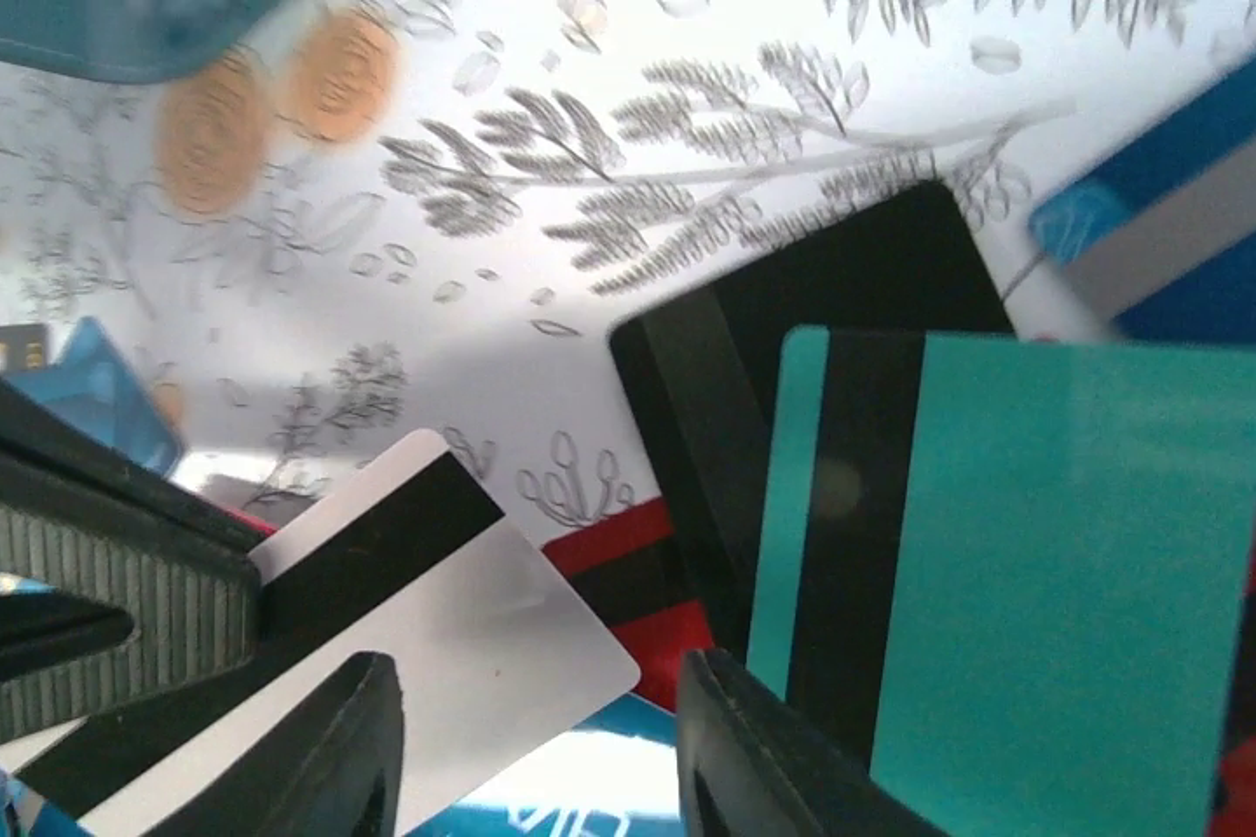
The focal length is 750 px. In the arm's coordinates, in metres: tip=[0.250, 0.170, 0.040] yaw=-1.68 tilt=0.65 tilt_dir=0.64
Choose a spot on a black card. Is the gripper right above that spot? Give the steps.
Black card: at (887, 271)
Where the gripper would land: (614, 650)
Error right in the picture ≈ 0.038 m
Error up in the picture ≈ 0.054 m
Picture right, in the arm's axes = (cos(yaw), sin(yaw)) = (cos(-1.68), sin(-1.68)) = (-0.109, -0.994)
Picture up, in the arm's axes = (-sin(yaw), cos(yaw)) = (0.994, -0.109)
Move = error right × picture right + error up × picture up = 0.038 × (-0.109, -0.994) + 0.054 × (0.994, -0.109) = (0.050, -0.044) m
Target = tip + move = (0.250, 0.170) + (0.050, -0.044) = (0.300, 0.126) m
Distance to move = √(0.050² + (-0.044)²) = 0.067 m
Lined up (within 0.02 m)? 0.067 ≥ 0.02, so no
